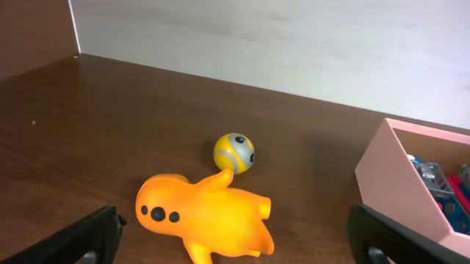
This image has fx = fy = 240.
- Is the yellow toy located at (211, 213) positioned less than 0.06 metres from the arm's fingertips? (Y/N)
- N.
